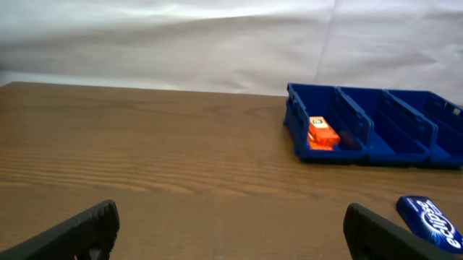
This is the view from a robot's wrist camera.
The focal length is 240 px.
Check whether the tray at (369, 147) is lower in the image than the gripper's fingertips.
No.
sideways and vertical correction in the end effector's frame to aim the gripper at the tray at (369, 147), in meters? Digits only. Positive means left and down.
[-0.204, 0.109]
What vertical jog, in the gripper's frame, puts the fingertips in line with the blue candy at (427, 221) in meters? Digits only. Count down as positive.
0.142
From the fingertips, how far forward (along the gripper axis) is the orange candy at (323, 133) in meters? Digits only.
0.283
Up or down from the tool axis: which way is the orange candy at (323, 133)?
down
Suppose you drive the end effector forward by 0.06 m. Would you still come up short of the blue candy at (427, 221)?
Yes.
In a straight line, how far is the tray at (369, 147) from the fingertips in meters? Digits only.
0.342
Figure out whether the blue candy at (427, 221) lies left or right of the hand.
right
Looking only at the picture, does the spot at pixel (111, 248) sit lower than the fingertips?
Yes.
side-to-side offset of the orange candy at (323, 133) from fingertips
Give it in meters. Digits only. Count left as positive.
-0.141
